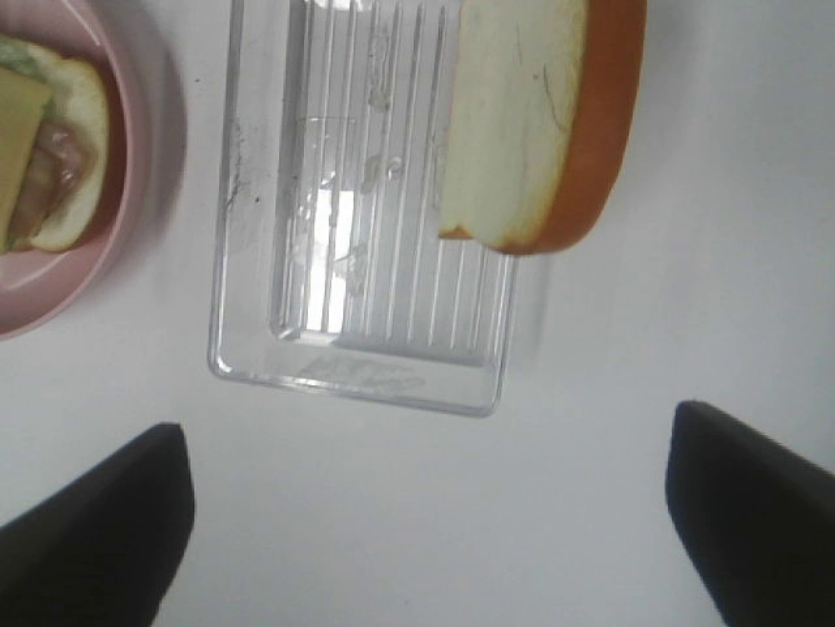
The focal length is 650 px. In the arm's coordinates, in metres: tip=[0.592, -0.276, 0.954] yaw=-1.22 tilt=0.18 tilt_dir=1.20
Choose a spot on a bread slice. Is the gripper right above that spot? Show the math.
Bread slice: at (549, 68)
Spot straight below the gripper: (466, 252)
Gap right in the picture: about 0.027 m
Gap up in the picture: about 0.076 m
Picture right, in the arm's axes = (cos(yaw), sin(yaw)) = (cos(-1.22), sin(-1.22)) = (0.344, -0.939)
Picture up, in the arm's axes = (-sin(yaw), cos(yaw)) = (0.939, 0.344)
Move = gap right * picture right + gap up * picture up = 0.027 * (0.344, -0.939) + 0.076 * (0.939, 0.344) = (0.081, 0.001) m
New position = tip + move = (0.592, -0.276) + (0.081, 0.001) = (0.673, -0.275) m
Distance to move = sqrt(0.081^2 + 0.001^2) = 0.081 m
Lined up (within 0.02 m)? 0.081 >= 0.02, so no
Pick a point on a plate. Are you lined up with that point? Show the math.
Plate: at (42, 284)
Spot straight below the gripper: (466, 252)
Gap right in the picture: about -0.224 m
Gap up in the picture: about -0.024 m
Picture right, in the arm's axes = (cos(yaw), sin(yaw)) = (cos(-1.22), sin(-1.22)) = (0.344, -0.939)
Picture up, in the arm's axes = (-sin(yaw), cos(yaw)) = (0.939, 0.344)
Move = gap right * picture right + gap up * picture up = -0.224 * (0.344, -0.939) + (-0.024) * (0.939, 0.344) = (-0.100, 0.202) m
New position = tip + move = (0.592, -0.276) + (-0.100, 0.202) = (0.492, -0.074) m
Distance to move = sqrt((-0.100)^2 + 0.202^2) = 0.225 m
Lined up (within 0.02 m)? 0.225 >= 0.02, so no
